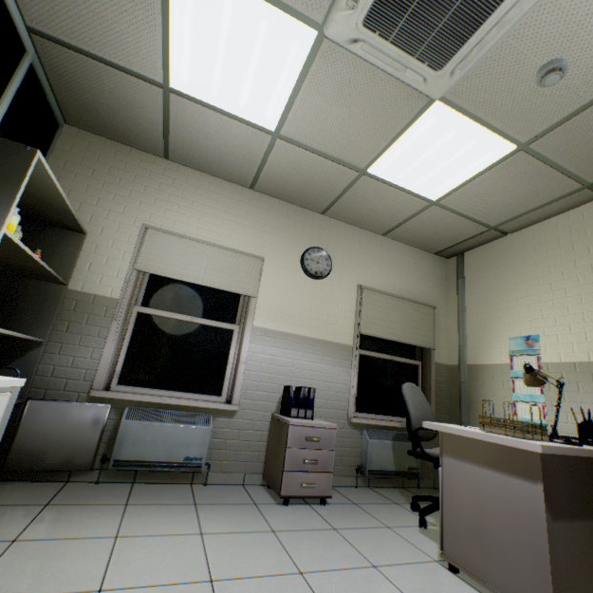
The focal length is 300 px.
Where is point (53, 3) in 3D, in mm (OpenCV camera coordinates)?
(-1672, -2018, 2100)

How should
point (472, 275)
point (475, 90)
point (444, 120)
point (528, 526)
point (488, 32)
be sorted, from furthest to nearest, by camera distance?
1. point (472, 275)
2. point (444, 120)
3. point (475, 90)
4. point (488, 32)
5. point (528, 526)

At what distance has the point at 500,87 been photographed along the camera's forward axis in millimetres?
2243

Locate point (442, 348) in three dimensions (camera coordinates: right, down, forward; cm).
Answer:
(216, 77, 447)

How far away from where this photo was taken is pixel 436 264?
15.8ft

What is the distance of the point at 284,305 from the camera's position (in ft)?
12.0

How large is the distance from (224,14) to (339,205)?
2250 mm

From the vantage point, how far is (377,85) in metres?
2.35

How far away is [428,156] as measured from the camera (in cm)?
294

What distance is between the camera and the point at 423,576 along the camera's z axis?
72.4 inches

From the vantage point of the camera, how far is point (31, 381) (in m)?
2.46

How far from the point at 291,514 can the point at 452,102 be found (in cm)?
357

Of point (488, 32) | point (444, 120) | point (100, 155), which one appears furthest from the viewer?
point (100, 155)

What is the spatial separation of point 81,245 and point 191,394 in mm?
1771

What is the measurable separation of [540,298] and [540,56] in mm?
2499

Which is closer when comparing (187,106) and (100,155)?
(187,106)

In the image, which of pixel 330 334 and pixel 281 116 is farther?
pixel 330 334

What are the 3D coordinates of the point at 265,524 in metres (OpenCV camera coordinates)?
(-0.23, 1.69, 2.25)

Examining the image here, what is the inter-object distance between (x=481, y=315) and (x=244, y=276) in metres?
3.23

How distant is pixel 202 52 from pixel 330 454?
354 centimetres

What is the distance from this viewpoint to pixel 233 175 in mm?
3599

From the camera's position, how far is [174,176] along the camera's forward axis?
350 centimetres

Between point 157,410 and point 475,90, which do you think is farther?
point 157,410
